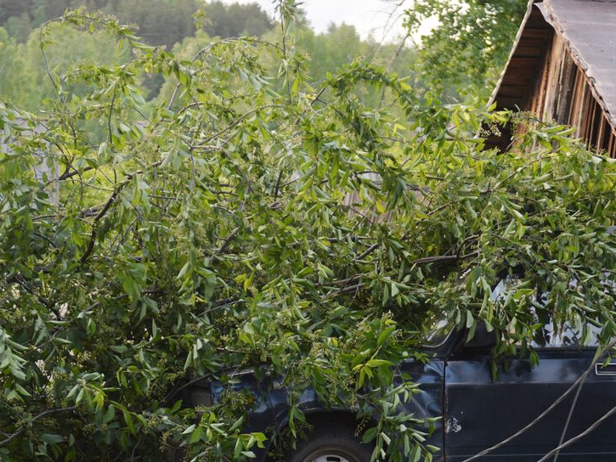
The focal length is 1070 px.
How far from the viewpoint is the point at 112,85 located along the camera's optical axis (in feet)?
21.0

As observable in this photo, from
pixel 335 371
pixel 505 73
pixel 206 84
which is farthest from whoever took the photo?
pixel 505 73

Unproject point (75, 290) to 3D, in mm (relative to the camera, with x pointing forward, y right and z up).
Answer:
(6473, -1422, -360)

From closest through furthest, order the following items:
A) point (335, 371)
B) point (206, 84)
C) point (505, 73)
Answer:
1. point (335, 371)
2. point (206, 84)
3. point (505, 73)

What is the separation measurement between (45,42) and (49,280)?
1.58 m

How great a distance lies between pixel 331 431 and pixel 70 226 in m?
2.04

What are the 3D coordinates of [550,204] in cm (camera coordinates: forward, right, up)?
(687, 153, 17)

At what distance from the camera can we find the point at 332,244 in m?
7.16

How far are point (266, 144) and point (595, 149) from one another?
5.11 metres

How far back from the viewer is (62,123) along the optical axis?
6.73 m

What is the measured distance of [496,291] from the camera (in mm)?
6796

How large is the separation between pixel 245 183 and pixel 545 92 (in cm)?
720

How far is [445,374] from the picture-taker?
266 inches

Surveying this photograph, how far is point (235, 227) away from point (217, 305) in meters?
0.52

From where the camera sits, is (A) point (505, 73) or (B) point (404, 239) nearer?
(B) point (404, 239)

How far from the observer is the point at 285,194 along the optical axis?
7022 mm

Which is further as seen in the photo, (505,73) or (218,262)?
(505,73)

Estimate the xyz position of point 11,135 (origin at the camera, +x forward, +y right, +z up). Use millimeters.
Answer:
(6618, -1842, 593)

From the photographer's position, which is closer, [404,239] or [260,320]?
[260,320]

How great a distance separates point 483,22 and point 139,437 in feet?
51.0

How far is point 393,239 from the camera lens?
686 cm

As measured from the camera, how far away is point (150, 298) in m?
6.59

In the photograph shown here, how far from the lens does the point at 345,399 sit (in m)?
6.16
